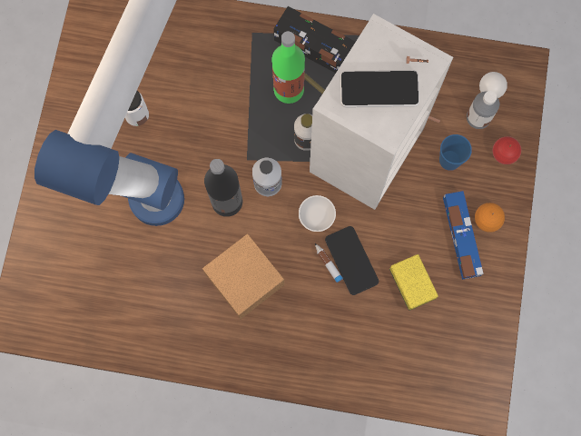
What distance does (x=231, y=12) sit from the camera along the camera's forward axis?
232.8cm

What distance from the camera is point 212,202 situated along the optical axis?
2101 millimetres

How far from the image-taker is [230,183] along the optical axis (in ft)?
6.562

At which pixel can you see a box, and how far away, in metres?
[462,235], 2.151 metres

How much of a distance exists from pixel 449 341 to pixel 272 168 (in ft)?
1.896

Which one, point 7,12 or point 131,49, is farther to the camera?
point 7,12

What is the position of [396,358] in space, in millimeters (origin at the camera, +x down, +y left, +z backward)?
(327, -247, -2119)

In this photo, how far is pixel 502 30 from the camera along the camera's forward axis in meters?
3.189

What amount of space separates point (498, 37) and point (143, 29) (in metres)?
1.873

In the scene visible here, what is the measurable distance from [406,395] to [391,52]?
0.794m

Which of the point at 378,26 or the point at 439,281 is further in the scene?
the point at 439,281

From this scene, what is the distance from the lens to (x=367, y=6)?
10.539 ft

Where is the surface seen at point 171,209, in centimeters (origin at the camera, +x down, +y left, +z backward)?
(-2.1, 28.5, -217.0)

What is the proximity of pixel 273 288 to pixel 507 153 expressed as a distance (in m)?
0.645

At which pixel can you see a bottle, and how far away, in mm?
(223, 188), 1998 mm

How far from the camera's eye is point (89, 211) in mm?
2206

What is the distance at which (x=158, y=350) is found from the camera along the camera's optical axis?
83.71 inches

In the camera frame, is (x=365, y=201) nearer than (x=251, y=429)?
Yes

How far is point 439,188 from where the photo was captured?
2215 millimetres
